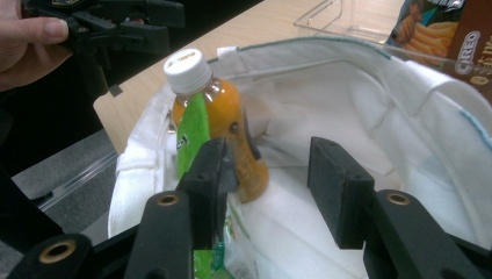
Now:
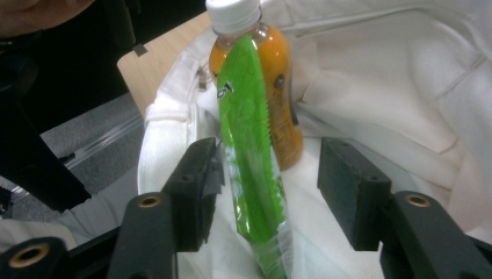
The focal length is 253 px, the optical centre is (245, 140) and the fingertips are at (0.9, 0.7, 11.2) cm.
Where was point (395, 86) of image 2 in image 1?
[342, 118]
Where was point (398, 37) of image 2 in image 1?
[336, 79]
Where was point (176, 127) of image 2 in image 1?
[145, 175]
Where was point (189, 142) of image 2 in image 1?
[157, 188]
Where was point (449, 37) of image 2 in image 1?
[371, 82]
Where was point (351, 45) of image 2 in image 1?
[302, 84]
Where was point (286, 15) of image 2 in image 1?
[240, 64]
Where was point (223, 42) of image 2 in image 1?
[181, 99]
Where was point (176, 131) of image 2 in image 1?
[144, 179]
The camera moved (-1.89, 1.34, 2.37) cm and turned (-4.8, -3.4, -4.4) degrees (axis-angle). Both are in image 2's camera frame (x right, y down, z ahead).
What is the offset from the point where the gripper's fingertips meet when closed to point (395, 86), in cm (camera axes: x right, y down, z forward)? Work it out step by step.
Match in image 1: (342, 118)
Lens distortion: small
Without the rotation = (342, 118) rotated by (4.8, 3.4, 4.4) degrees = (363, 104)
Parallax in x = 363 - 395 = -32 px
Pixels from centre = 363 - 245 = 118 px
Depth = (focal length · move right - pixels from centre · move ahead) / parallax = (253 · (-1.89) - 118 · 2.37) / (-32) = (-478.17 - 279.66) / (-32) = -757.83 / (-32) = 23.7 cm
Right of the camera = (x - centre x) · depth / focal length = (395 - 245) · 23.7 / 253 = 14.1 cm
Down from the camera = (y - centre y) · depth / focal length = (86 - 140) · 23.7 / 253 = -5.1 cm
From the fingertips = (right, down, depth) - fingertips = (14.1, -5.1, 23.7) - (0.9, 0.7, 11.2) = (13.2, -5.8, 12.5) cm
Is that point where the fingertips would close? no
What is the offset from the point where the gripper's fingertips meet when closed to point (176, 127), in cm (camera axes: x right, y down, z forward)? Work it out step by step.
Match in image 1: (145, 175)
Lens distortion: small
Without the rotation = (145, 175) rotated by (4.8, 3.4, 4.4) degrees = (161, 146)
Parallax in y = 146 - 127 = 19 px
Pixels from centre = 146 - 140 = 6 px
Depth = (focal length · move down - pixels from centre · move ahead) / parallax = (253 · 1.34 - 6 · 2.37) / 19 = (339.02 - 14.22) / 19 = 324.8 / 19 = 17.1 cm
Right of the camera = (x - centre x) · depth / focal length = (176 - 245) · 17.1 / 253 = -4.7 cm
Down from the camera = (y - centre y) · depth / focal length = (127 - 140) · 17.1 / 253 = -0.9 cm
From the fingertips = (right, down, depth) - fingertips = (-4.7, -0.9, 17.1) - (0.9, 0.7, 11.2) = (-5.6, -1.6, 5.9) cm
Is that point where the fingertips would close? no
